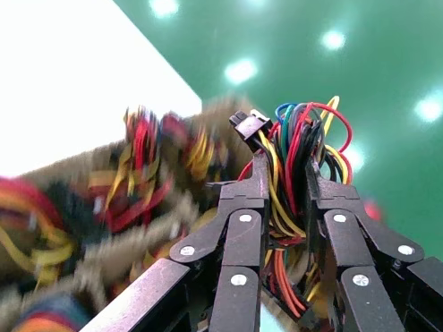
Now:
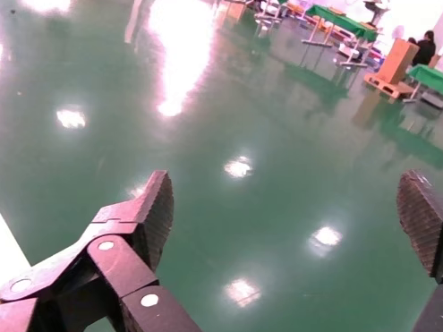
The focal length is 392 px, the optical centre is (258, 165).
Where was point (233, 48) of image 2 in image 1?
out of view
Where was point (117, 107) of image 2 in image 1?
out of view
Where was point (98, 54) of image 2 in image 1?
out of view
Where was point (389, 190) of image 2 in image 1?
out of view
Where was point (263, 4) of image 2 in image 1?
out of view
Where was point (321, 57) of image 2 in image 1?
out of view
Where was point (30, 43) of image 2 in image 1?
out of view
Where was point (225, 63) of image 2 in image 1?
out of view
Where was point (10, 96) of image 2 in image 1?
out of view
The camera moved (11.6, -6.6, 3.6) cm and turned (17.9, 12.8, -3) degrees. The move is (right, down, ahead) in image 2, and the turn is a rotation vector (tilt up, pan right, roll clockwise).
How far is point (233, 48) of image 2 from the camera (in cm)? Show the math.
Match in image 1: out of view, so can't triangulate
Depth ≈ 489.9 cm
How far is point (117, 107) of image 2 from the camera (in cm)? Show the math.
Match in image 1: out of view, so can't triangulate
Depth ≈ 254.8 cm
